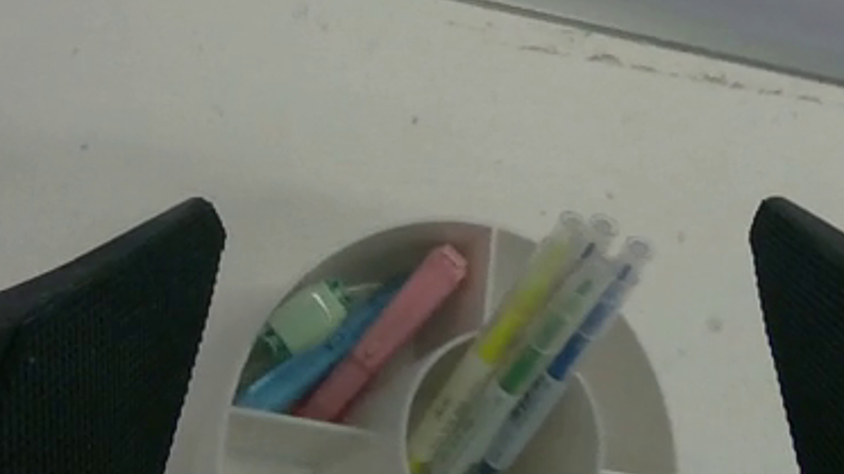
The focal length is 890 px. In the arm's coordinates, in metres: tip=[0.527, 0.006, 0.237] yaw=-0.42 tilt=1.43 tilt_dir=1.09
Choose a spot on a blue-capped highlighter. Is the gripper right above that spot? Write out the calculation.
Blue-capped highlighter: pixel (291, 379)
Where the gripper would land: (298, 432)
Gap right in the image ≈ -0.002 m
Gap up in the image ≈ 0.018 m
Image right, in the arm's axes = (cos(yaw), sin(yaw)) = (cos(-0.42), sin(-0.42)) = (0.913, -0.408)
Image up, in the arm's axes = (-sin(yaw), cos(yaw)) = (0.408, 0.913)
Move = gap right · image right + gap up · image up = -0.002 · (0.913, -0.408) + 0.018 · (0.408, 0.913) = (0.006, 0.017) m
New position = tip + move = (0.527, 0.006) + (0.006, 0.017) = (0.533, 0.023) m
Length of the move = √(0.006² + 0.017²) = 0.018 m
Lined up (within 0.02 m)? 0.018 < 0.02, so yes
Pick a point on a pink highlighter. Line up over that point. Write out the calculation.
Pink highlighter: pixel (436, 277)
Where the gripper would land: (298, 432)
Gap right in the image ≈ 0.040 m
Gap up in the image ≈ 0.054 m
Image right, in the arm's axes = (cos(yaw), sin(yaw)) = (cos(-0.42), sin(-0.42)) = (0.913, -0.408)
Image up, in the arm's axes = (-sin(yaw), cos(yaw)) = (0.408, 0.913)
Move = gap right · image right + gap up · image up = 0.040 · (0.913, -0.408) + 0.054 · (0.408, 0.913) = (0.059, 0.033) m
New position = tip + move = (0.527, 0.006) + (0.059, 0.033) = (0.586, 0.039) m
Length of the move = √(0.059² + 0.033²) = 0.068 m
Lined up already (within 0.02 m)? 0.068 ≥ 0.02, so no
